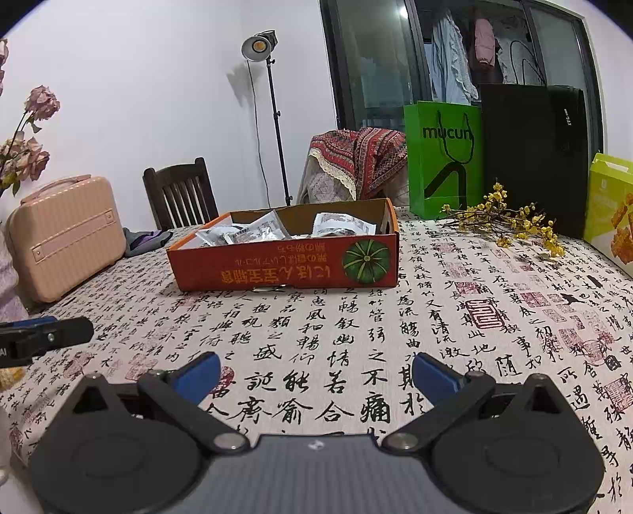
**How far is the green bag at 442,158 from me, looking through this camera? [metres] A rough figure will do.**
0.56 m

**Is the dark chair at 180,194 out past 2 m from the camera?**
no

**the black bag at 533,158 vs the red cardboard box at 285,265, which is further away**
the black bag

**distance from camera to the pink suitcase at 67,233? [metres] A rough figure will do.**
0.48 m

